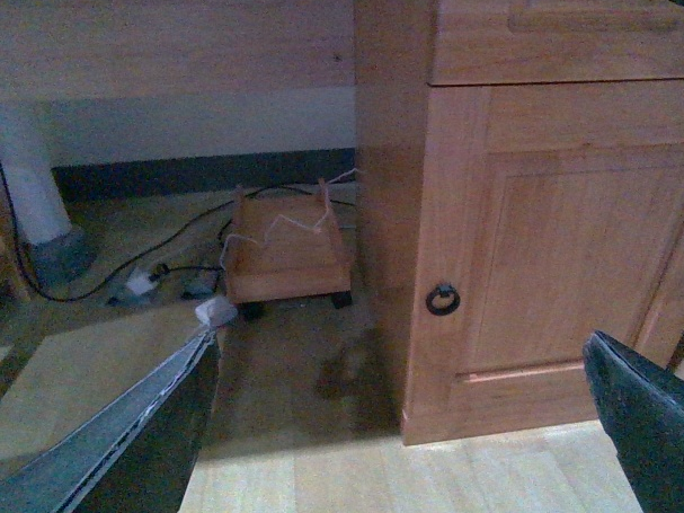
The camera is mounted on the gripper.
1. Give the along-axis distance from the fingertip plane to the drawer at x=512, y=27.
34.0 centimetres.
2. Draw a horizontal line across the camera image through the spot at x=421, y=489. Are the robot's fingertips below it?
No.
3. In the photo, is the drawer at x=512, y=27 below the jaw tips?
No.
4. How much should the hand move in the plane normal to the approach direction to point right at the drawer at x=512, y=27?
Right by 11.7 centimetres, then up by 4.2 centimetres.
